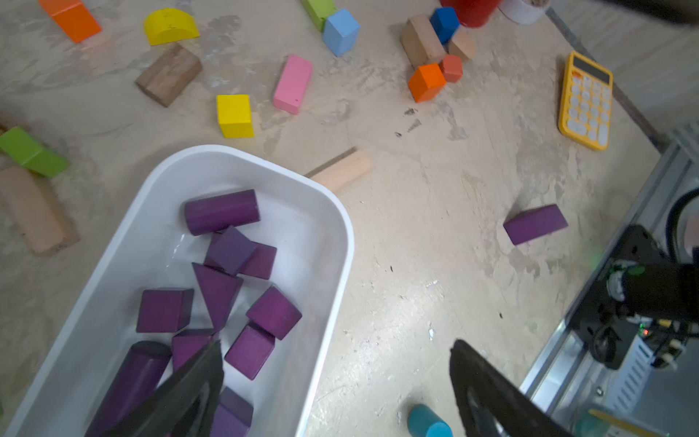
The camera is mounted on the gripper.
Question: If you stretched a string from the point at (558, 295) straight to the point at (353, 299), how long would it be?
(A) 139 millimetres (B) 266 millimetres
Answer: B

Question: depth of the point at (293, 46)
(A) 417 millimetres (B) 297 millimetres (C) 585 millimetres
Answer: B

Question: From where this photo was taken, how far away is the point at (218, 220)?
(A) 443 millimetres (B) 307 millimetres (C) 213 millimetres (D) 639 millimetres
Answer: C

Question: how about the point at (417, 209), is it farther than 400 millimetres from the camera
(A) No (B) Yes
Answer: A

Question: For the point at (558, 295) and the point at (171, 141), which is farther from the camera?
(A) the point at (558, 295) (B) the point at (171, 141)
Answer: A

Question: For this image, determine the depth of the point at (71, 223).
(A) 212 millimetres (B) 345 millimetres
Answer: A

